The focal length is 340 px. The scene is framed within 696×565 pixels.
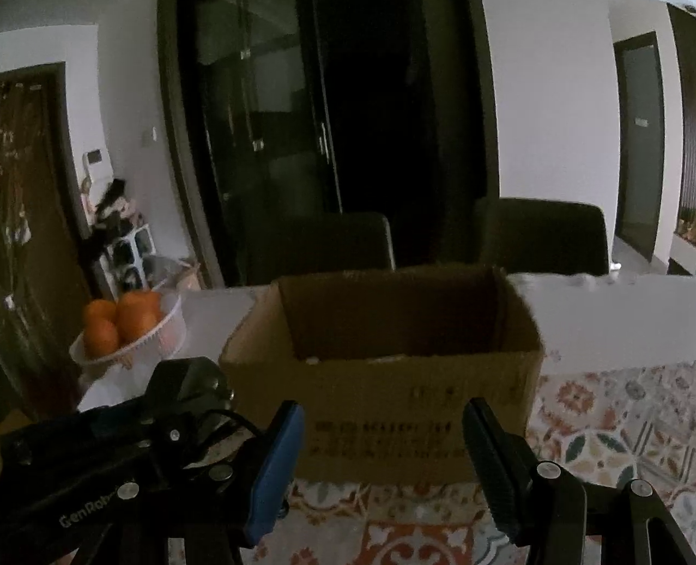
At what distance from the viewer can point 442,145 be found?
1.430m

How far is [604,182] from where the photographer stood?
44.39 inches

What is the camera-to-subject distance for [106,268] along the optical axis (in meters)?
1.631

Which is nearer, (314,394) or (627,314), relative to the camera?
(314,394)

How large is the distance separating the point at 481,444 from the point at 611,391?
0.349 m

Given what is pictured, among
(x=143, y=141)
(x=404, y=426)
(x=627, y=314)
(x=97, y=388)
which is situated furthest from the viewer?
(x=143, y=141)

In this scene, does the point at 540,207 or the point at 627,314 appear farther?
the point at 540,207

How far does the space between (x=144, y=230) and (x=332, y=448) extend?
1.902m

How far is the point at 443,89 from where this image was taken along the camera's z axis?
1322 mm

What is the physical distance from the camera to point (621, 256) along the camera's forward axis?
7.279 feet

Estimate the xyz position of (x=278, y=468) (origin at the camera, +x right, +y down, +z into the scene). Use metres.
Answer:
(-0.021, 0.052, 0.084)

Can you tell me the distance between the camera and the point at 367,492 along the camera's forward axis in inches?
10.33

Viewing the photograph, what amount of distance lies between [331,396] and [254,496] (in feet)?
0.518

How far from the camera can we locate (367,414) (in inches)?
8.79

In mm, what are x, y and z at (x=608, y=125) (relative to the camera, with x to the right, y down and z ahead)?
(1087, -732, 1011)

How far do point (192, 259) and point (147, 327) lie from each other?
55.85 inches

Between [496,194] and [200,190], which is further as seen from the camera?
[200,190]

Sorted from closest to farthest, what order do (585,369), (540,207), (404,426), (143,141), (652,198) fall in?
(404,426) < (585,369) < (540,207) < (143,141) < (652,198)

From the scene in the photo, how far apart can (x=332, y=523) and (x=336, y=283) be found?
232mm

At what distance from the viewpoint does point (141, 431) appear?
0.336ft

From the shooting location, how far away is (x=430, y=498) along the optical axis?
0.244 meters

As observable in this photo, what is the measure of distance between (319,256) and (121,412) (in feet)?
2.037

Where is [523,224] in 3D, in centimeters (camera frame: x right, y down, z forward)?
(42.2, -15.2, 73.4)
